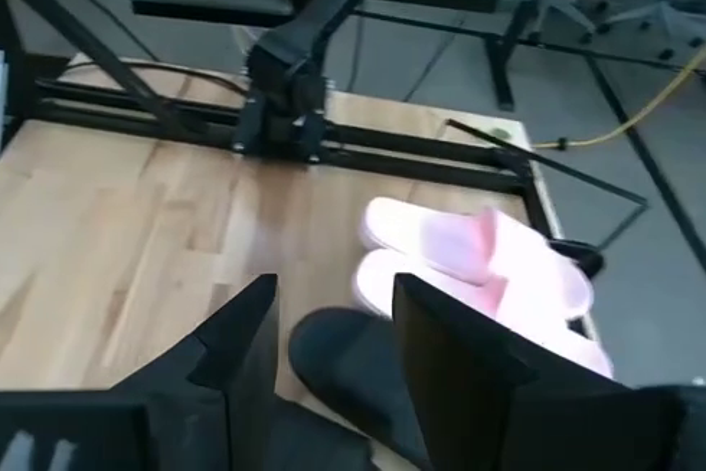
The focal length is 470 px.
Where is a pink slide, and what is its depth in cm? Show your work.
Position in the image: (481, 247)
Edge pixels: (368, 206), (589, 285)
Size in the image = √((589 - 368)² + (285 - 206)²) = 235 px
Actual size ≈ 24.9 cm
Depth = focal length · actual size / size in the image = 470 · 24.9 / 235 = 49.8 cm
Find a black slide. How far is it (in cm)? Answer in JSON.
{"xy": [343, 356], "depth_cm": 39.8}
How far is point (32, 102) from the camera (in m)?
0.649
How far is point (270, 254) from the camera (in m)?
0.565
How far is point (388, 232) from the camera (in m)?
0.508
